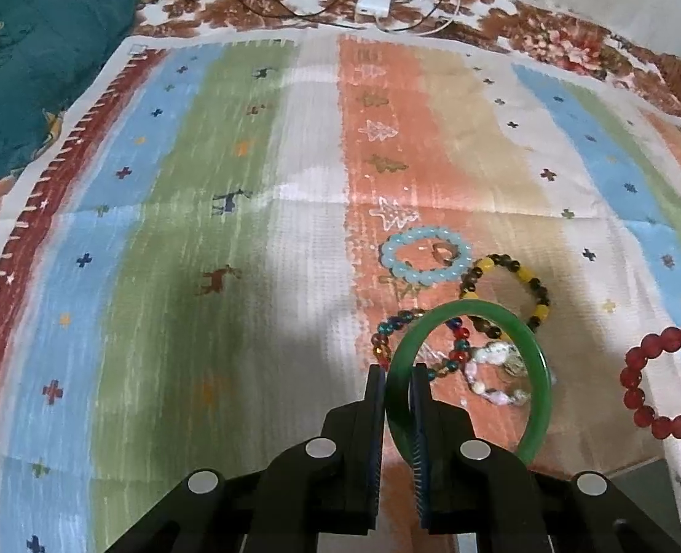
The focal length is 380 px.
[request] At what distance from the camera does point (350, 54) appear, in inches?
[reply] 20.0in.
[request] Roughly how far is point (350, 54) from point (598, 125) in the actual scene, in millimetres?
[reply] 427mm.
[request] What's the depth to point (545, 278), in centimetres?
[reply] 29.5cm.
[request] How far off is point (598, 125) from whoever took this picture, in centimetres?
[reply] 49.2cm.
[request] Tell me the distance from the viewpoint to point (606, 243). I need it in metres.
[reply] 0.324m.
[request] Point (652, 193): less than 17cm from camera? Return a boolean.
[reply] False
